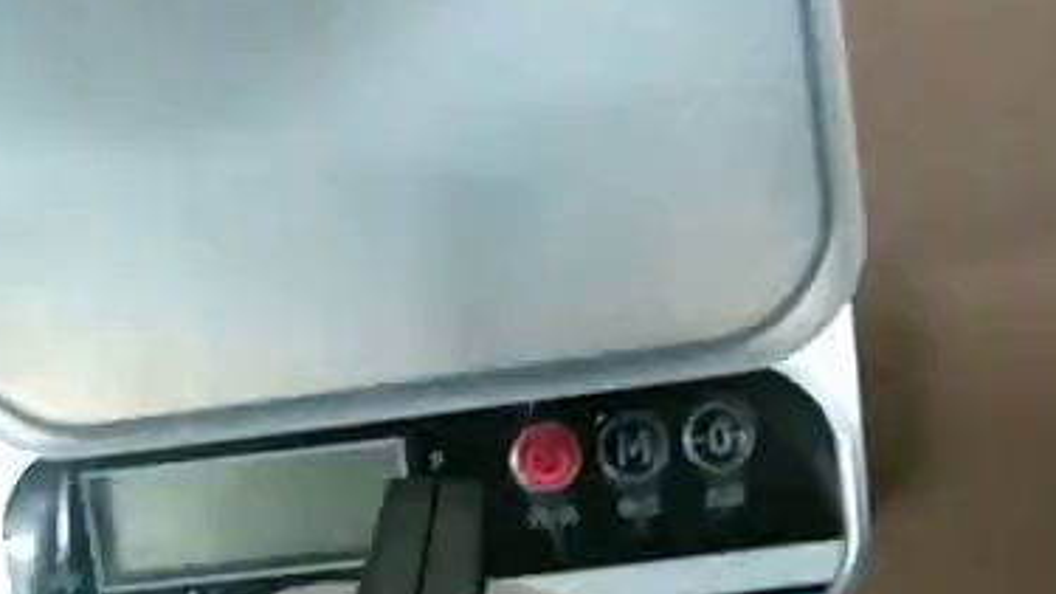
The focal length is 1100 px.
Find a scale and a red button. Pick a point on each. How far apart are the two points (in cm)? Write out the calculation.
Scale: pixel (367, 119), depth: about 16.3 cm
Red button: pixel (547, 451), depth: about 18.2 cm
Offset in the image plane: about 6.1 cm
Depth offset = 18.2 - 16.3 = 1.9 cm
Distance = sqrt(offset in the image plane^2 + depth offset^2) = sqrt(6.1^2 + 1.9^2) = 6.4 cm
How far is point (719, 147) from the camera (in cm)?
16.3
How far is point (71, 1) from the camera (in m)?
0.161
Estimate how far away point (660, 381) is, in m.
0.167
